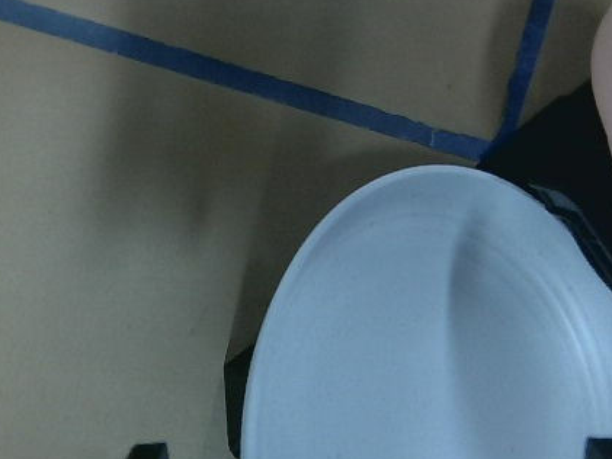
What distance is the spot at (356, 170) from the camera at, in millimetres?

Depth: 290mm.

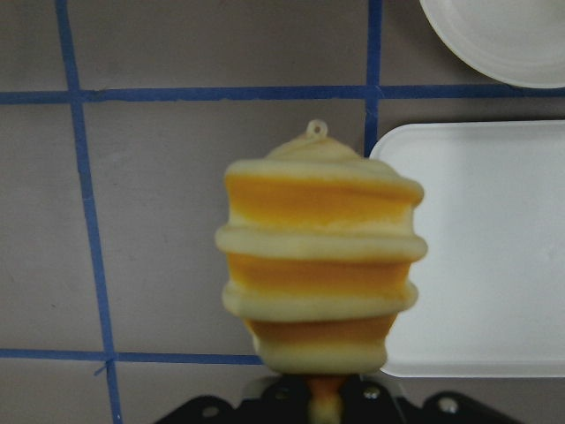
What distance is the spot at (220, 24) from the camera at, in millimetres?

Depth: 313mm.

